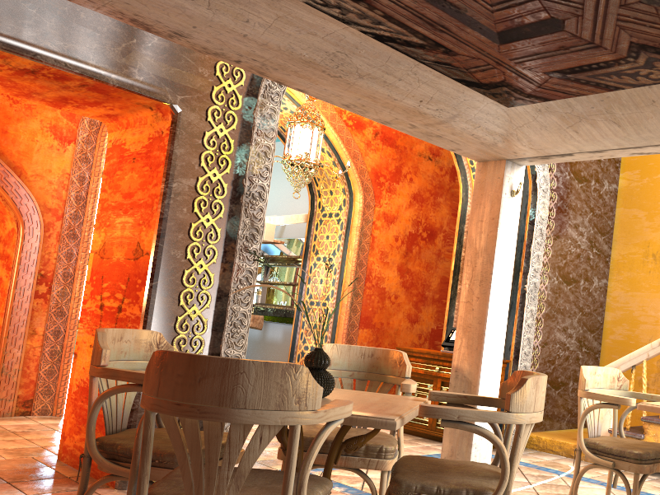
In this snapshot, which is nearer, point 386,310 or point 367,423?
point 367,423

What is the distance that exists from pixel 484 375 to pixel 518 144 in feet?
4.79

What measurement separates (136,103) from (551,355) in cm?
560

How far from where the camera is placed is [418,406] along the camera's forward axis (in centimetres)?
346

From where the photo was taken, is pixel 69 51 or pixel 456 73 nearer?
pixel 456 73

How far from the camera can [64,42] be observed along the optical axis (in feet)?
16.3

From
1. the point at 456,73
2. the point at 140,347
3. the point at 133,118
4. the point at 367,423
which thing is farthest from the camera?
the point at 133,118

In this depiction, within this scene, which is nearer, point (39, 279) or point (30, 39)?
point (30, 39)

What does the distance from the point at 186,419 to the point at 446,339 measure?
246 inches

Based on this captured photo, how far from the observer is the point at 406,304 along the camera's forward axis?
37.0ft

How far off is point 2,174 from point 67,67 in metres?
3.23

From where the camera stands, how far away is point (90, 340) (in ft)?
19.4

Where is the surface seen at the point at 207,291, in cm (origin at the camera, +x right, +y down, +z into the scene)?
(-88, 33, 556)

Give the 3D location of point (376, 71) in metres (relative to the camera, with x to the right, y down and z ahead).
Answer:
(0.21, -0.83, 3.38)

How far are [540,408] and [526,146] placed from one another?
167 cm

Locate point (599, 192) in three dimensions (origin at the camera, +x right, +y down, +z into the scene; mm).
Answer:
(3624, -768, 9086)

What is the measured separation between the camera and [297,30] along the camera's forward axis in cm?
308

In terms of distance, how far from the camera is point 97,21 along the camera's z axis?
510 cm

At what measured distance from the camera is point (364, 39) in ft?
10.3

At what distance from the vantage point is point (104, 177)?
6224 millimetres

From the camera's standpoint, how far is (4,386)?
782 cm

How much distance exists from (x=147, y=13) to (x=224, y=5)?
34cm

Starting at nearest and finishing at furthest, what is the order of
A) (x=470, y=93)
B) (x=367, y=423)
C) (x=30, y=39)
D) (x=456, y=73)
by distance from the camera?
(x=367, y=423)
(x=456, y=73)
(x=470, y=93)
(x=30, y=39)
